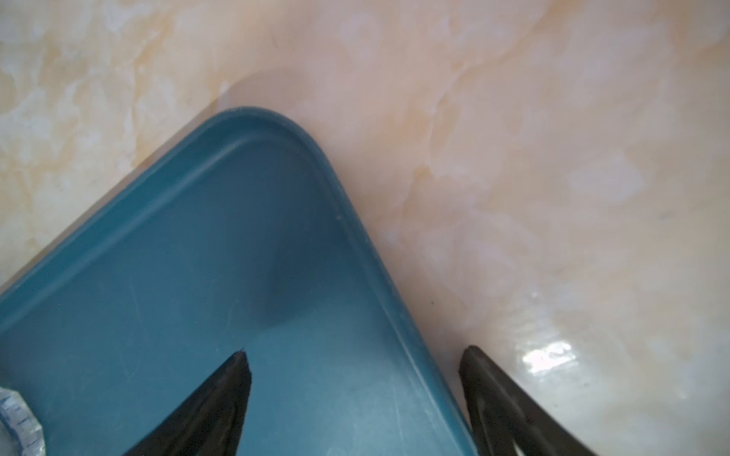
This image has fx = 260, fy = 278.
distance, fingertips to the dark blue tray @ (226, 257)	2.7 inches
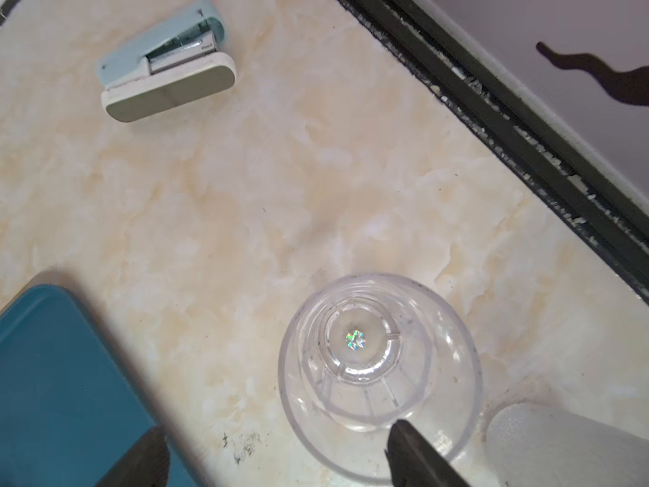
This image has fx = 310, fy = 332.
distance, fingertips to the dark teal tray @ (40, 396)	10.4 inches
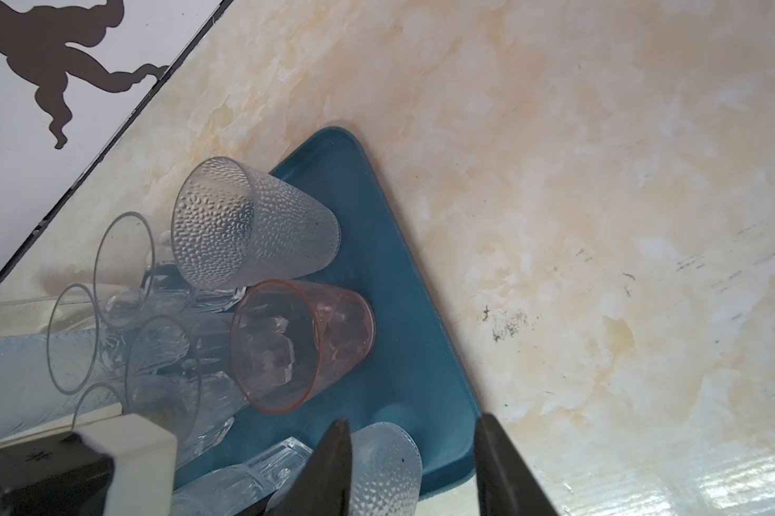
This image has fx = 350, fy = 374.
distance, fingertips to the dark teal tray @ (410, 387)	6.9 inches
